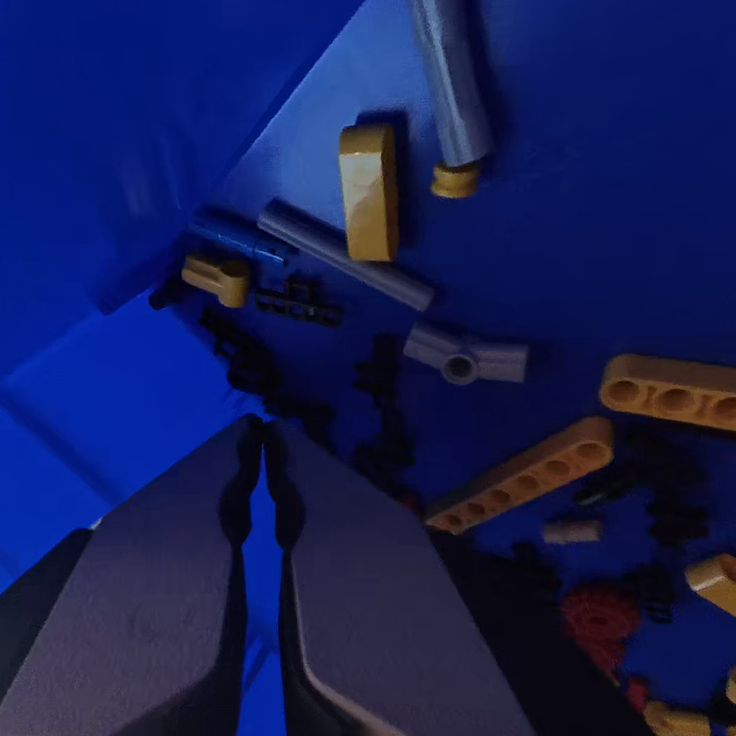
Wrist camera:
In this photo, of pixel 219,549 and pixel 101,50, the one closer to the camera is pixel 101,50.
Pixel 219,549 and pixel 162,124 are 0.060 metres apart.
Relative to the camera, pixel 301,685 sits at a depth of 0.065 metres.
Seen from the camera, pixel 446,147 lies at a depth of 0.104 metres.
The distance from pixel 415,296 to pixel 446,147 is 0.028 metres.
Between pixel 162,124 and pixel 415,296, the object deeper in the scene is pixel 415,296.
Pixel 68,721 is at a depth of 0.055 metres.
